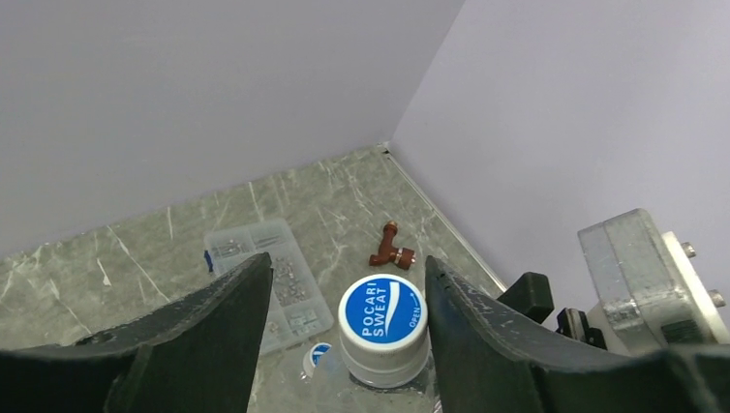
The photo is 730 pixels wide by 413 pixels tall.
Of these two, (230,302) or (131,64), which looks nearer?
(230,302)

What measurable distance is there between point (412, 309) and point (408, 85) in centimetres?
79.6

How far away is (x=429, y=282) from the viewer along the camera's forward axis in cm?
13.1

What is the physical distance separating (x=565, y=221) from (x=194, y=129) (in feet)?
2.119

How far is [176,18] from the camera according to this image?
1.530 ft

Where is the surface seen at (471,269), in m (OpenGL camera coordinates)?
(0.214, -0.127, -0.841)

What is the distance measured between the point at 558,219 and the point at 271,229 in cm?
51.4

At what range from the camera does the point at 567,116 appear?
0.699 meters

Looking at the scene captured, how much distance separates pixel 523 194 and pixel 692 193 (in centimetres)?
26.4

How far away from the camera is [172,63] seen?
0.504 m

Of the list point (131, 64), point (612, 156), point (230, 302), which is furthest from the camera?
point (612, 156)

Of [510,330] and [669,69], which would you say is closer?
[510,330]

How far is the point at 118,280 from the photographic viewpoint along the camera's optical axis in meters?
0.584

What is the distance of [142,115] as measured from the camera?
535 mm

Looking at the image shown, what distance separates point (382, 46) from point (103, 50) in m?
0.435

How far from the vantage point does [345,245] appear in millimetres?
767

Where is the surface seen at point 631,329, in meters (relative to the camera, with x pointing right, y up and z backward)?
(0.083, -0.038, -0.127)

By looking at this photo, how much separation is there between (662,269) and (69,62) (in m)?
0.527

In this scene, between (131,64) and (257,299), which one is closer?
(257,299)

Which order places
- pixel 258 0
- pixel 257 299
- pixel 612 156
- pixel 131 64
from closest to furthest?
pixel 257 299
pixel 131 64
pixel 258 0
pixel 612 156

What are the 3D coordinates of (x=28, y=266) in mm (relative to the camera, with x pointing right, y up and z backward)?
(-452, -81, -554)

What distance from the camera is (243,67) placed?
22.59 inches

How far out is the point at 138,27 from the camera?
0.448 meters
